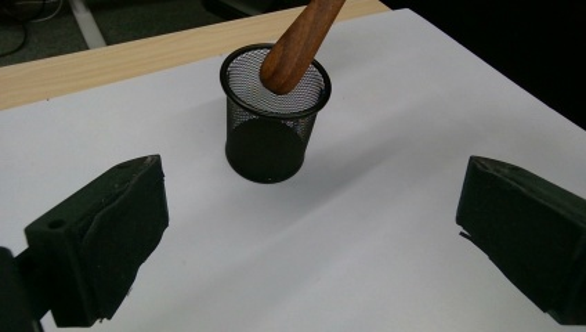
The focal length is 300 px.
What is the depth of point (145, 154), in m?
0.294
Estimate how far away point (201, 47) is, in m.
0.431
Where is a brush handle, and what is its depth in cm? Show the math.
Location: (289, 57)
Opposite edges: (286, 32), (315, 50)
Size in pixels = √((315 − 286)² + (50 − 32)²) = 34 px
True size ≈ 2.3 cm
Depth = focal length × true size / size in pixels = 300 × 2.3 / 34 = 20.3 cm
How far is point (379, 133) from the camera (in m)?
0.363
